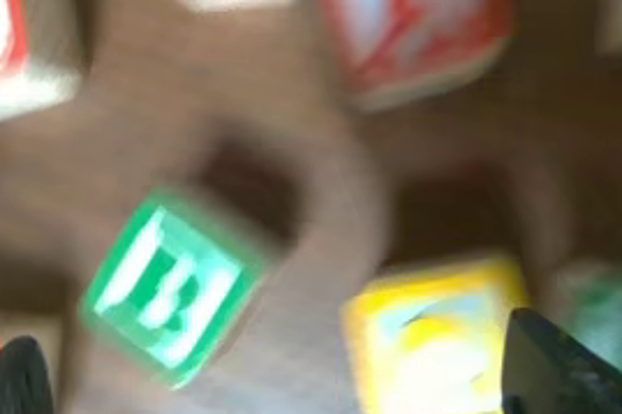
> Is the green block near [181, 271] narrow enough to fit between gripper fingers opened all the way to 6 cm?
yes
> In terms of the image's left and right, which way does the cube near [417, 24] go to reach the green block near [181, 271]?
left
> Ignoring left and right, is the green block near [181, 271] up or down from the cube near [417, 24] in the picture?
down
